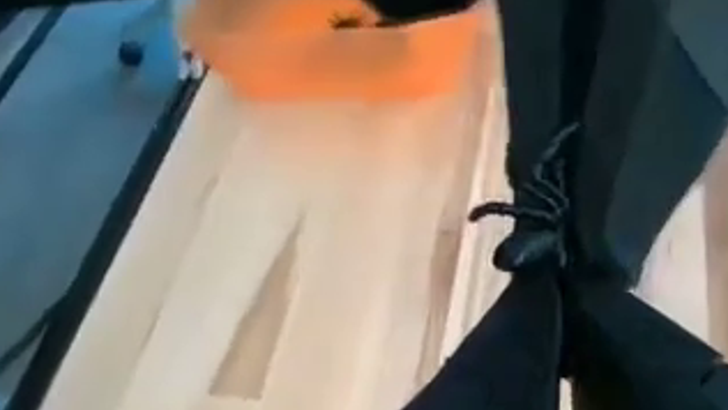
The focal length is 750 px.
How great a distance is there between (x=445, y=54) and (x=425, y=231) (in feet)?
0.389

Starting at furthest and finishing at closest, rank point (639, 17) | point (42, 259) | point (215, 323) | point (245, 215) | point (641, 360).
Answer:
point (42, 259) → point (245, 215) → point (215, 323) → point (639, 17) → point (641, 360)

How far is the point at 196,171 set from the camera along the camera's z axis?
52.8cm

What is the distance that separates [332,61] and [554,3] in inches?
15.01

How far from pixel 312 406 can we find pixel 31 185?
1.795 m

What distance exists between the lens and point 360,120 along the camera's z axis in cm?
50.4

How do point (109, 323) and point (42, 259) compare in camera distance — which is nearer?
point (109, 323)

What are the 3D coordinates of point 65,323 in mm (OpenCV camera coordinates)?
(-173, 69, 484)

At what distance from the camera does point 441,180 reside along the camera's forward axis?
449mm

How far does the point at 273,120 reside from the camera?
533mm

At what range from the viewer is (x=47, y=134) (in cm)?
211.3

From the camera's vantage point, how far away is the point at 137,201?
1.737 feet

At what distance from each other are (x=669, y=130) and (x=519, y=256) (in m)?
0.030

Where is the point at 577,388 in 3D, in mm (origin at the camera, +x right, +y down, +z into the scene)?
(27, 23, 92)

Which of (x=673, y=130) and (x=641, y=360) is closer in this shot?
(x=641, y=360)

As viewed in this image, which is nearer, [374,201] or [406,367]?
[406,367]

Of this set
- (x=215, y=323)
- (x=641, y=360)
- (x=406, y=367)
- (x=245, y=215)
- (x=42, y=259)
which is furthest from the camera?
(x=42, y=259)

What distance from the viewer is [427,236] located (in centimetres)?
43.0

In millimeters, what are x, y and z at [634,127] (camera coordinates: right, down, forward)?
(39, -11, 102)

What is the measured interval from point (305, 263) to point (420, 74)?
0.454 ft

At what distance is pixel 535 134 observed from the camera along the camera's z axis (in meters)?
0.112

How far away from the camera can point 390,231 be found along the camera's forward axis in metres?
0.440

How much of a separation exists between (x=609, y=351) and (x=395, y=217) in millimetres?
368
